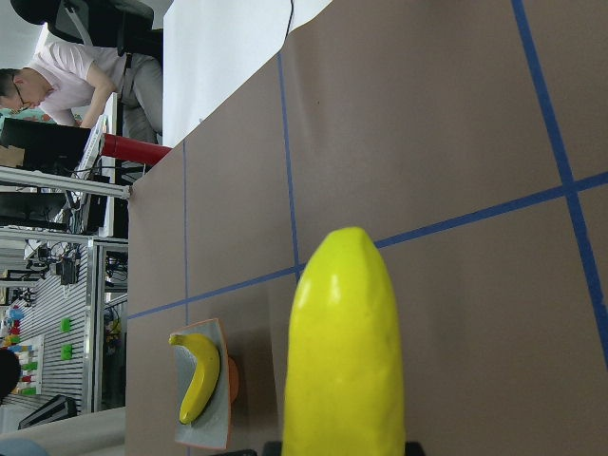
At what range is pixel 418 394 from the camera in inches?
19.77

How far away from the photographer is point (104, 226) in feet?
6.285

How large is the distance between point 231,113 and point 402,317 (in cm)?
58.5

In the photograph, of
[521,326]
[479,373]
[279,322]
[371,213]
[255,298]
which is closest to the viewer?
[521,326]

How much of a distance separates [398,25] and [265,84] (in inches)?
12.34

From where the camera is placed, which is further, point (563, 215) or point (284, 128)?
point (284, 128)

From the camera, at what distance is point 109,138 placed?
1235 mm

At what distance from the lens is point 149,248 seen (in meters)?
1.204

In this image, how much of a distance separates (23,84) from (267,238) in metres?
2.228

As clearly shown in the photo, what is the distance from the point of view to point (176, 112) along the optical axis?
143.1cm

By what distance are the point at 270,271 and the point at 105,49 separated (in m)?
2.146

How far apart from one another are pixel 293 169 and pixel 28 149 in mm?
1703

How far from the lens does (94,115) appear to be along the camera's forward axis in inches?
85.87

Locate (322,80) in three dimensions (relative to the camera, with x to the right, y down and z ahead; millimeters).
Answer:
(29, -231, 693)

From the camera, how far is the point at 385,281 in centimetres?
14.6

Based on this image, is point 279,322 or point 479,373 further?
point 279,322

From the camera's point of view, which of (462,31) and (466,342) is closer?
(466,342)

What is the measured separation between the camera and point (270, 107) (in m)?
0.803

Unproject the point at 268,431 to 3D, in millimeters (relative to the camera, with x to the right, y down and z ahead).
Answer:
(-58, 333, 711)

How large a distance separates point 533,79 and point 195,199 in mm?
757

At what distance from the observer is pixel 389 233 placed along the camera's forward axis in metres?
0.557

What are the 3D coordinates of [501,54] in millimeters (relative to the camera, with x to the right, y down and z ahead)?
(208, -182, 463)

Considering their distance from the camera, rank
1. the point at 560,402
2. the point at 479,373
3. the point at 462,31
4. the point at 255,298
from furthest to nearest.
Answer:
1. the point at 255,298
2. the point at 462,31
3. the point at 479,373
4. the point at 560,402
